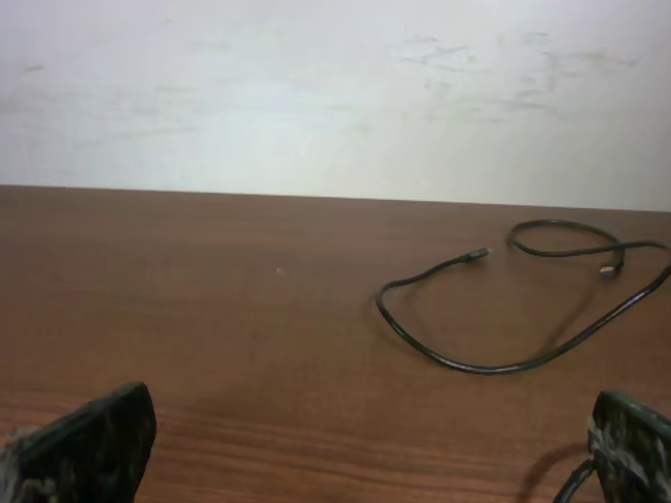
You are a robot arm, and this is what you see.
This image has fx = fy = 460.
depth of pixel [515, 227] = 0.54 meters
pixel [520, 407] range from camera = 0.30 meters
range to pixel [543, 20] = 0.48 meters
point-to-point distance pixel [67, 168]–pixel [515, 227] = 0.64 meters
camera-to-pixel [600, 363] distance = 0.33 meters
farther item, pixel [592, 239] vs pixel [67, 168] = pixel [67, 168]
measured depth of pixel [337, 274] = 0.47 meters
